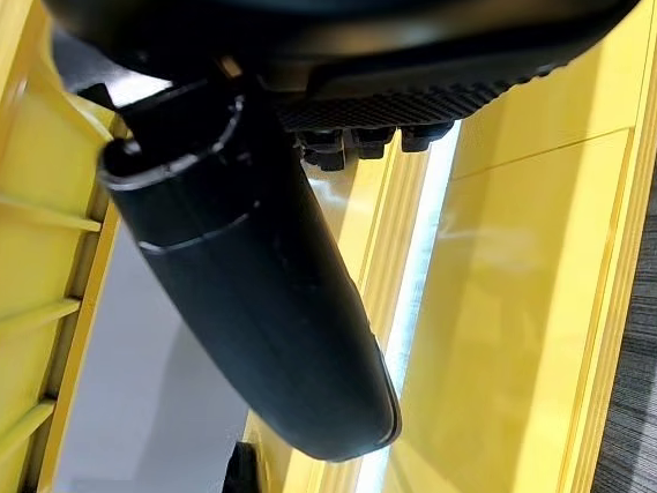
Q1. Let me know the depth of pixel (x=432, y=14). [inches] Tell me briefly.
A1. In camera coordinates, pixel (x=432, y=14) has a depth of 1.9 in.

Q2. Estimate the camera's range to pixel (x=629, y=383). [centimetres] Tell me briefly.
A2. The distance from the camera to pixel (x=629, y=383) is 61.5 cm.

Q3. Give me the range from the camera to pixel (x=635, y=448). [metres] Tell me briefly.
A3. Pixel (x=635, y=448) appears at a camera distance of 0.583 m.

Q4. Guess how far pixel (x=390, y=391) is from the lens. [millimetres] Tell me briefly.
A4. Pixel (x=390, y=391) sits 100 mm from the camera.

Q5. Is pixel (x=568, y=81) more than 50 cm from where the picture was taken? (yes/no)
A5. yes

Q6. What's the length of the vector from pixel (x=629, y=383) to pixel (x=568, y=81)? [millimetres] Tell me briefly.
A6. From pixel (x=629, y=383) to pixel (x=568, y=81) it is 579 mm.

